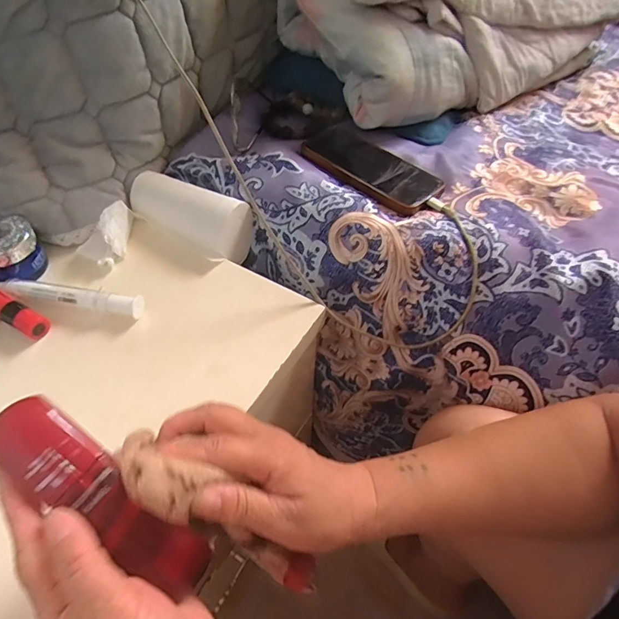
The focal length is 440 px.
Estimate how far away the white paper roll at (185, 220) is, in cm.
48.0
